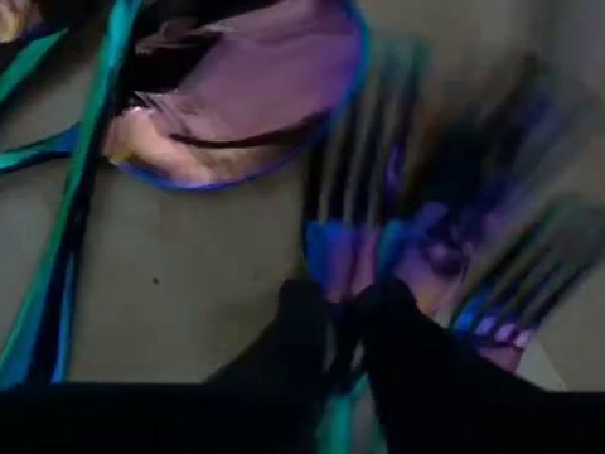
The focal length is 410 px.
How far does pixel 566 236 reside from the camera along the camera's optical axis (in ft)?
0.374

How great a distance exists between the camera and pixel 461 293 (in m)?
0.111

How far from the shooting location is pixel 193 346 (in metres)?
0.102

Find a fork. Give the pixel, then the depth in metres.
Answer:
(364, 273), 0.105 metres

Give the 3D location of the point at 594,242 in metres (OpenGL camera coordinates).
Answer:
(0.083, -0.004, -0.116)

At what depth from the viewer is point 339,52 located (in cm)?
9.8

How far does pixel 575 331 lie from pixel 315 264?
8.0cm

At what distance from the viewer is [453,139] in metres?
0.106

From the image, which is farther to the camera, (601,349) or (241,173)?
(601,349)

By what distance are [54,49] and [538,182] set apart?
12.3 cm

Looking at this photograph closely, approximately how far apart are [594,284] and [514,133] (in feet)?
0.167

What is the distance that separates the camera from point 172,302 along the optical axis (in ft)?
0.328

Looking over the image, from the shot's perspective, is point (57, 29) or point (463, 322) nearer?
point (57, 29)

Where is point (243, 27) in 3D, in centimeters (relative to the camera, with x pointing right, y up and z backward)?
(-1.4, 4.6, -9.4)

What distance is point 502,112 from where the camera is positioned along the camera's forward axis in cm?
10.7

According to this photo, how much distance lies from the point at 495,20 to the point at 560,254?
2.57 inches

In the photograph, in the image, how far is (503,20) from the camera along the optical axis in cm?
10.4
